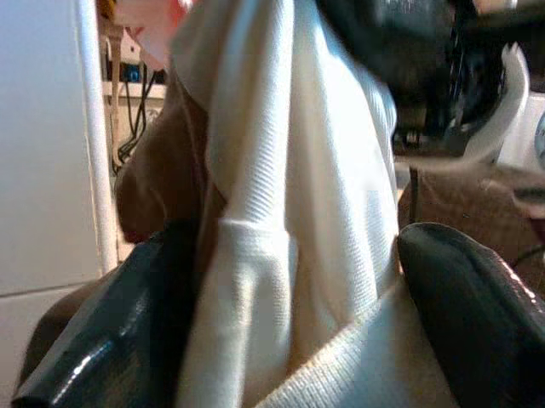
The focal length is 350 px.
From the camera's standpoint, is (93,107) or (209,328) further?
(93,107)

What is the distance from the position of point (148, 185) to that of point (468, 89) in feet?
0.373

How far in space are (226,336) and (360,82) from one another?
0.242ft

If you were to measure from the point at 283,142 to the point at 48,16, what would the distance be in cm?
21.9

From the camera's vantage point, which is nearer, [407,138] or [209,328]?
[209,328]

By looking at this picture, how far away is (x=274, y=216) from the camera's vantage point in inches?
2.80

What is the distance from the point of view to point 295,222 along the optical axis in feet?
0.253

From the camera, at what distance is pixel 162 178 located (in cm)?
9.6

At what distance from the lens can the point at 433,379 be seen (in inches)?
2.79

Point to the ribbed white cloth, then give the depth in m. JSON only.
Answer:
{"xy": [289, 221], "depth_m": 0.077}

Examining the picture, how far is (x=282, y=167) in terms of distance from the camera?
7.4 centimetres

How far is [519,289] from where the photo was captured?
6.1cm

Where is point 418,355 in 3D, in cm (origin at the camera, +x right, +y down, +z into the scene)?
(3.1, 3.3, 7.4)

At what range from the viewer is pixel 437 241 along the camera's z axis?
82 millimetres

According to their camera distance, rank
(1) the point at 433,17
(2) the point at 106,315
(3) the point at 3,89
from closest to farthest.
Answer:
1. (2) the point at 106,315
2. (1) the point at 433,17
3. (3) the point at 3,89

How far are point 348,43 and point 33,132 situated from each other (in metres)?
0.219

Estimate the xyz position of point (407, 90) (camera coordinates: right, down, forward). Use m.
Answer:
(0.045, -0.038, 0.116)

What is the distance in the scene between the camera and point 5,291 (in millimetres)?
241
